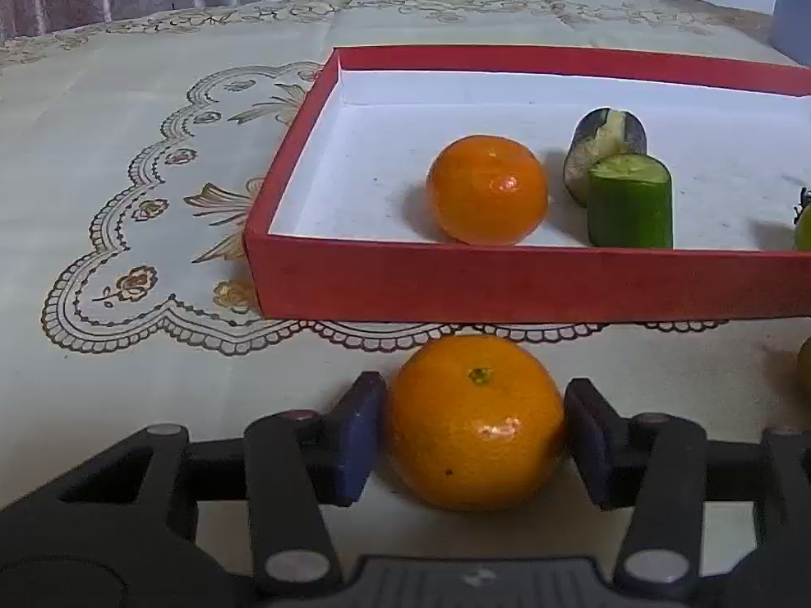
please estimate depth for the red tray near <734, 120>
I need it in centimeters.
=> 34.8
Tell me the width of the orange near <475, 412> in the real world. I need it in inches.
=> 1.5
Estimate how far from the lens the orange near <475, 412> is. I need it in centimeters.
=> 12.5
